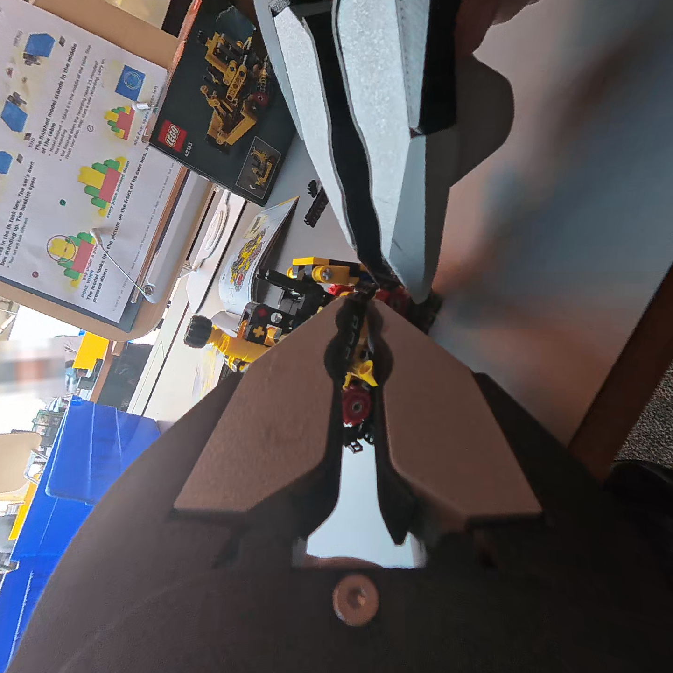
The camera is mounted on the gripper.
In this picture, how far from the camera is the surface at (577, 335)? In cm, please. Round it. Approximately 11 cm.
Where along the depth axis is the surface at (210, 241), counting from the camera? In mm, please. 564 mm or so.
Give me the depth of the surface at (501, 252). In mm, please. I'd estimate 140 mm.
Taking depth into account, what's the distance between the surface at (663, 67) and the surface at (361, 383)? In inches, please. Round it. I get 6 in.
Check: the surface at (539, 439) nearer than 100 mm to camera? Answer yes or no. yes
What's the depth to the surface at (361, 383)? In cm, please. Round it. About 16 cm.
